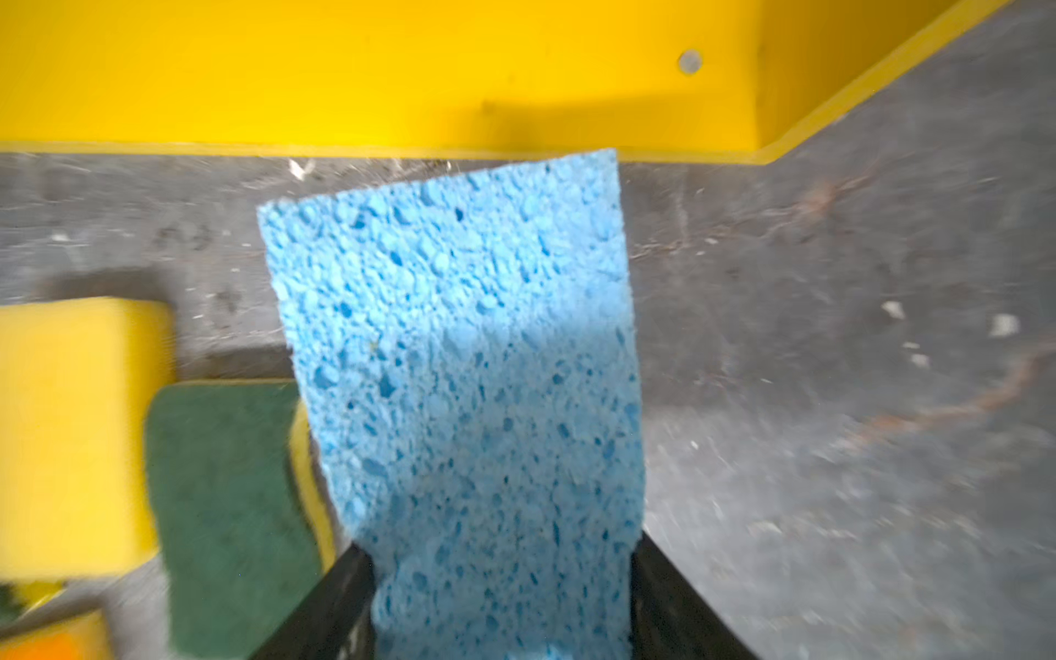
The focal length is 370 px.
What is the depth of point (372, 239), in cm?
8.0
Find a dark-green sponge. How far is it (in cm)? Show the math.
Pixel: (240, 553)
Endpoints: (157, 527), (300, 508)
Apparent span = sqrt((300 - 157)^2 + (527 - 508)^2) = 144 px
True span: about 6.5 cm
Depth = focal length * true span / apparent span = 370 * 6.5 / 144 = 16.7 cm
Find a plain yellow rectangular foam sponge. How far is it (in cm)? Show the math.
Pixel: (86, 353)
Endpoints: (87, 298), (87, 576)
Apparent span = 576 - 298 = 278 px
True span: about 11.4 cm
Depth = focal length * true span / apparent span = 370 * 11.4 / 278 = 15.2 cm
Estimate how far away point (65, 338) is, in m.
0.16
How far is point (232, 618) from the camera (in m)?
0.16
